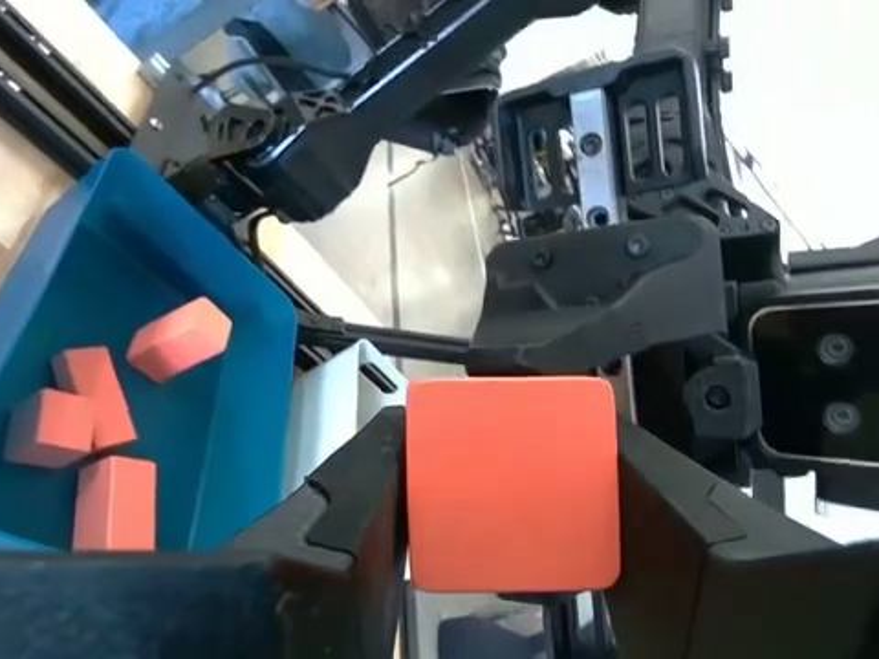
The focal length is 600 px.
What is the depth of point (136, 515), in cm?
32.8
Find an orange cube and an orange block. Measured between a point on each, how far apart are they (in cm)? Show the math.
Orange cube: at (50, 423), depth ≈ 30.4 cm
Orange block: at (510, 436), depth ≈ 8.5 cm
Gap across the image ≈ 21.5 cm
Depth gap = 30.4 - 8.5 = 21.9 cm
Distance = √(gap across the image² + depth gap²) = √(21.5² + 21.9²) = 30.7 cm
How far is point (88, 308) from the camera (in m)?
0.387
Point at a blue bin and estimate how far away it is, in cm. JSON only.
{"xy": [129, 255], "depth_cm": 43.1}
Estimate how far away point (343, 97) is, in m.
0.430
